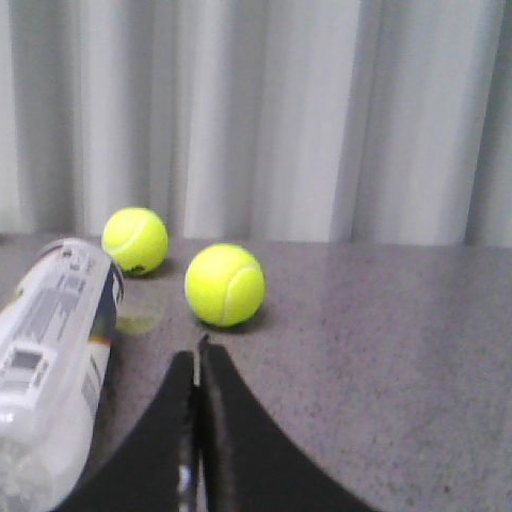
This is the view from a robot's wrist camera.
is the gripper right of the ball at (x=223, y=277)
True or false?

False.

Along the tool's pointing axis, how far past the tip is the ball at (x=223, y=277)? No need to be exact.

28 cm.

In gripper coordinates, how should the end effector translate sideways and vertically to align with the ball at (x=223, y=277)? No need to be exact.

2 cm to the right, 10 cm down.

